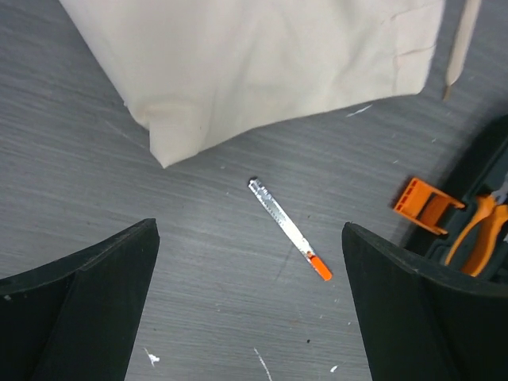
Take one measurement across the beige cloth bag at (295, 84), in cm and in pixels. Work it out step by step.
Physical span ≈ 23.4 cm
Opposite edges: (113, 84), (424, 84)
Span in pixels = 424 − 113 = 311 px
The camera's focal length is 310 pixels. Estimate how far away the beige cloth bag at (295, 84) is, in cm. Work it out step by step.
Distance from the camera = focal length × physical span ÷ span in pixels = 310 × 23.4 ÷ 311 = 23.3 cm
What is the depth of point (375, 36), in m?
0.232
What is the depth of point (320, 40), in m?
0.227
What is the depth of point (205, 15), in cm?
20.2
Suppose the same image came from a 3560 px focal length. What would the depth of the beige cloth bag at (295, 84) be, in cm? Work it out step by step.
Distance from the camera = focal length × physical span ÷ span in pixels = 3560 × 23.4 ÷ 311 = 267.9 cm
